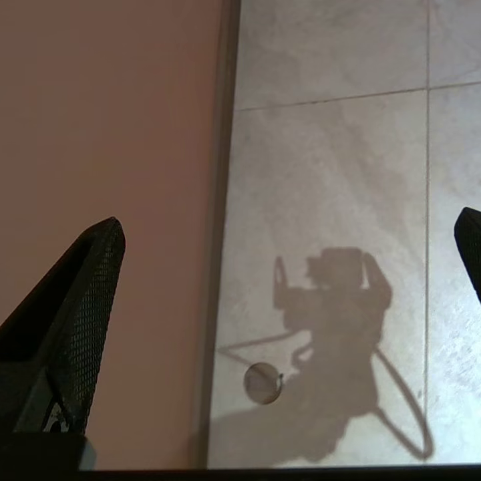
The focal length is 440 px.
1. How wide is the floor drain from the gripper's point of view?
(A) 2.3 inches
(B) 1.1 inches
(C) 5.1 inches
(A) 2.3 inches
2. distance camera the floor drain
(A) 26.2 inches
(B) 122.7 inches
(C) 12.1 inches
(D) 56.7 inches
(A) 26.2 inches
